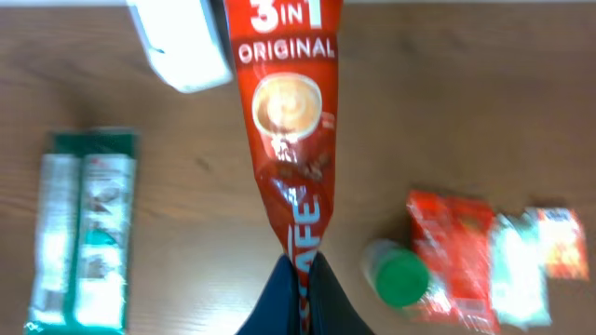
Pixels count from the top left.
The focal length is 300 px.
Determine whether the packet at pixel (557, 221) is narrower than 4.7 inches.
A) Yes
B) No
A
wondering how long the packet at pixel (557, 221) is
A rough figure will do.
4 inches
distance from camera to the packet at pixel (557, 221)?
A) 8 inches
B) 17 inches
B
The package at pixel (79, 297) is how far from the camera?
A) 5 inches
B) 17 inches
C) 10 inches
B
